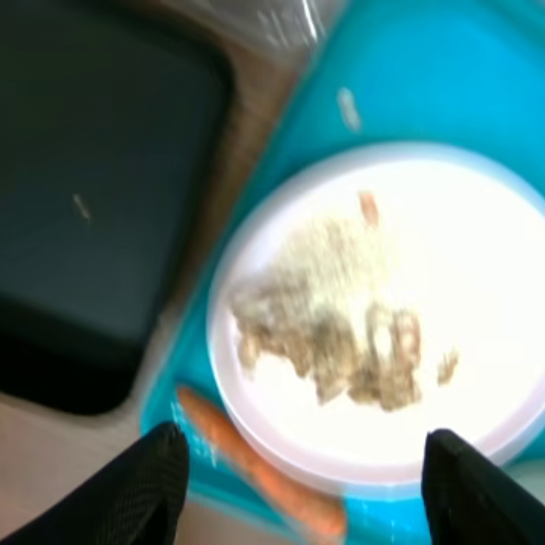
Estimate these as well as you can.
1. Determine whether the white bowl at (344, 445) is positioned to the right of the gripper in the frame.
yes
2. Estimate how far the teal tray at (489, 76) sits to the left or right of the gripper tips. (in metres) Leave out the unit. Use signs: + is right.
0.08
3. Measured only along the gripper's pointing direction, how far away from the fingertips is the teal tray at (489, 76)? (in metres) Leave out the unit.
0.17
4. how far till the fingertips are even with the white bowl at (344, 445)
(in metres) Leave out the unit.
0.14
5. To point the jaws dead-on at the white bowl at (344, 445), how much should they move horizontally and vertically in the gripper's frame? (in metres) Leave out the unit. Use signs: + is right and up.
(0.02, -0.14)
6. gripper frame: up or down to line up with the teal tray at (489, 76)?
up
